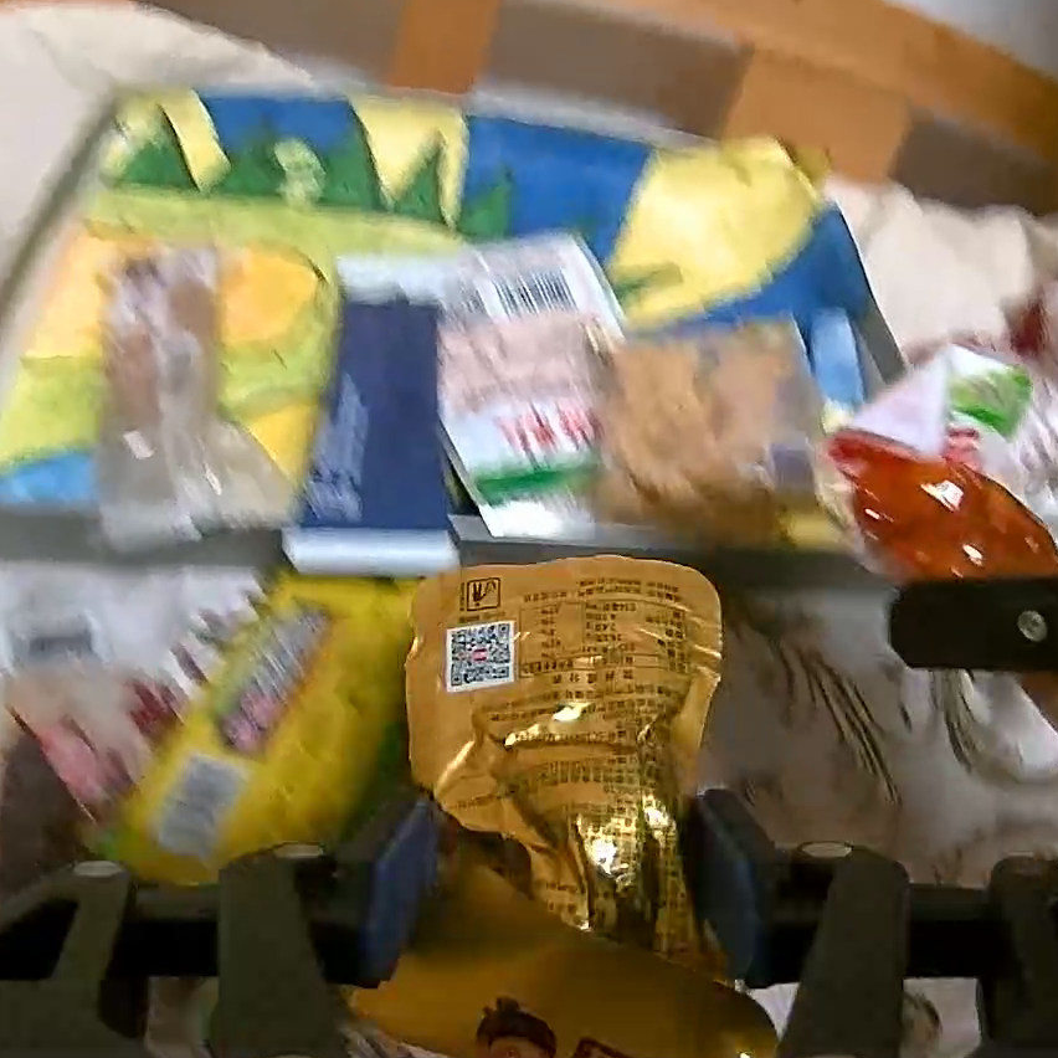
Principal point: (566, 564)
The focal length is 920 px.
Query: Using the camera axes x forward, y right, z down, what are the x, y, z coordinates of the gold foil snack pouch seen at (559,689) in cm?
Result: [16.2, 0.0, 1.8]
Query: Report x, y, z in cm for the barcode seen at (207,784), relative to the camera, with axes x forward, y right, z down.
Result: [21.0, -8.7, 4.7]
